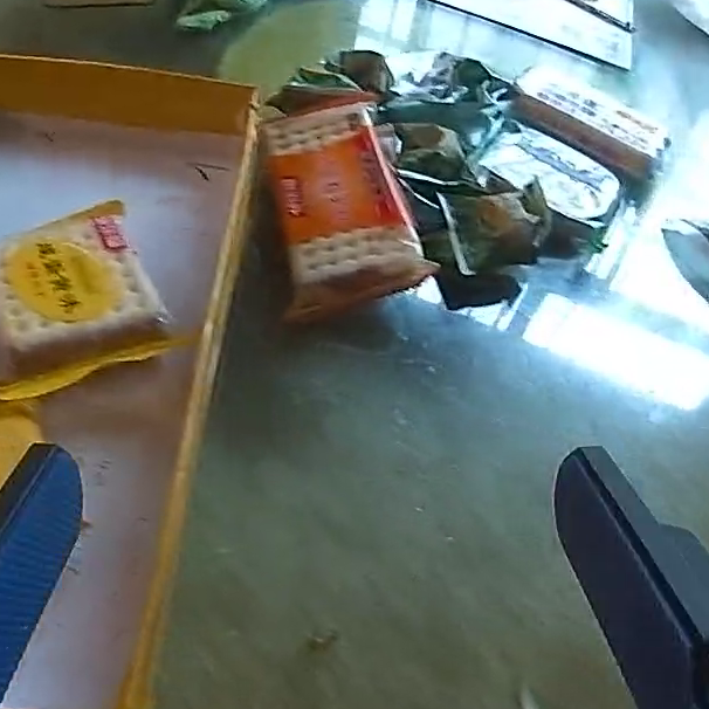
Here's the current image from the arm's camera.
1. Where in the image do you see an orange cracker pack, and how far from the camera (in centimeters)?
x=345, y=212, 33.2 cm
